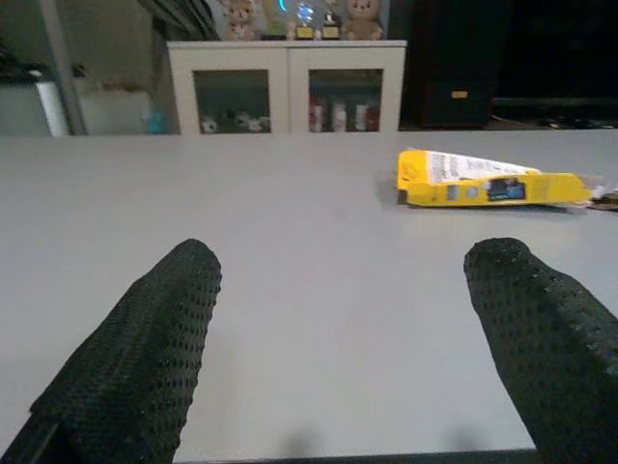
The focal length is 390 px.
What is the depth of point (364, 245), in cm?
36.8
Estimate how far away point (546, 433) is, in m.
0.07
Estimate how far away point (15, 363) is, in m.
0.23
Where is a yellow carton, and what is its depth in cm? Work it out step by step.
Location: (479, 181)
Edge pixels: (396, 175), (592, 197)
Size in pixels = √((592 - 396)² + (197 - 175)²) = 197 px
Actual size ≈ 21.0 cm
Depth = focal length × actual size / size in pixels = 390 × 21.0 / 197 = 41.6 cm
